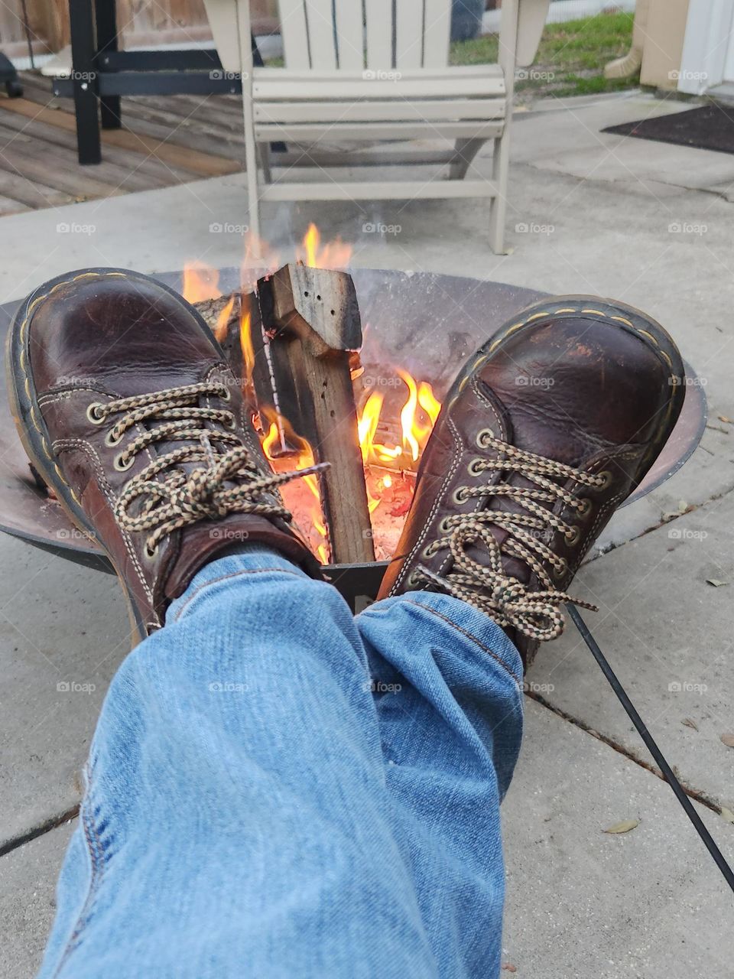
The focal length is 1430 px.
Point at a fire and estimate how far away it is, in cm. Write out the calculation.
Position in the image: (370, 412)
Edge pixels: (247, 242), (397, 541)
Apparent size = √((397 − 247)² + (541 − 242)²) = 335 px
True size ≈ 26.4 cm
Depth = focal length × true size ÷ apparent size = 1430 × 26.4 ÷ 335 = 112.7 cm
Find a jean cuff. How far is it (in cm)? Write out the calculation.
Position in the image: (232, 570)
Edge pixels: (167, 610), (280, 554)
Apparent size = √((280 − 167)² + (610 − 554)²) = 126 px
True size ≈ 6.9 cm
Depth = focal length × true size ÷ apparent size = 1430 × 6.9 ÷ 126 = 78.3 cm
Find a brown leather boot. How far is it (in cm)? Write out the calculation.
Position in the image: (538, 460)
Edge pixels: (456, 595), (629, 307)
Apparent size = √((629 − 456)² + (595 − 307)²) = 336 px
True size ≈ 21.5 cm
Depth = focal length × true size ÷ apparent size = 1430 × 21.5 ÷ 336 = 91.5 cm
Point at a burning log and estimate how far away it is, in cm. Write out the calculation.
Position in the image: (308, 415)
Edge pixels: (264, 280), (391, 553)
Apparent size = √((391 − 264)² + (553 − 280)²) = 301 px
True size ≈ 22.4 cm
Depth = focal length × true size ÷ apparent size = 1430 × 22.4 ÷ 301 = 106.4 cm
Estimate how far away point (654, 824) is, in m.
0.92
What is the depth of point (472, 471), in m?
0.91
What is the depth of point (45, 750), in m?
0.97
